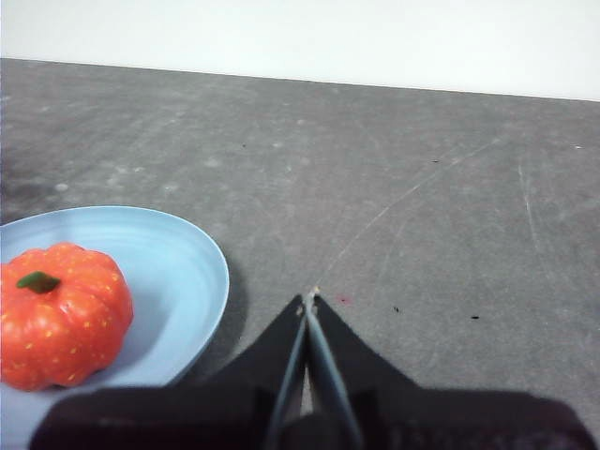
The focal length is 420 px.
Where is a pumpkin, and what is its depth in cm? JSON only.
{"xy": [62, 314], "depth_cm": 20.3}
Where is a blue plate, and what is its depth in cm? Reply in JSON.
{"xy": [192, 271], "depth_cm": 30.3}
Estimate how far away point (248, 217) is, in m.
0.376
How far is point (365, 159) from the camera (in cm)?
48.1
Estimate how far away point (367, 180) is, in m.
0.440
